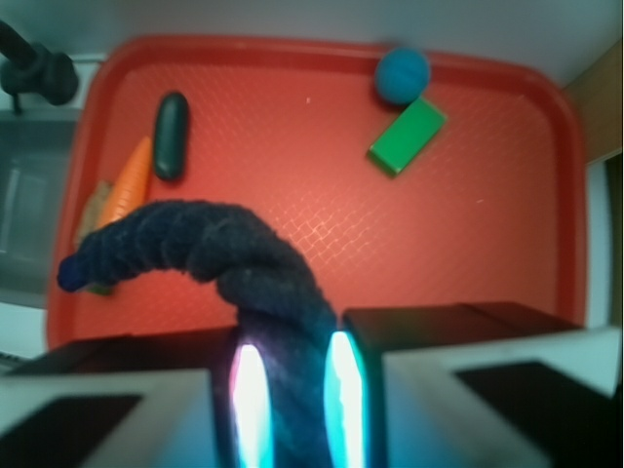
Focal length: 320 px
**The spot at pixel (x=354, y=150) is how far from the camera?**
Its depth is about 250 mm.

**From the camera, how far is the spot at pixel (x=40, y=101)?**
I'd estimate 276 mm.

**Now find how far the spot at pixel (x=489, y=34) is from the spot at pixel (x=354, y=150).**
About 135 mm apart.

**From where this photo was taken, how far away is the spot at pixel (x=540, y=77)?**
About 246 mm from the camera.

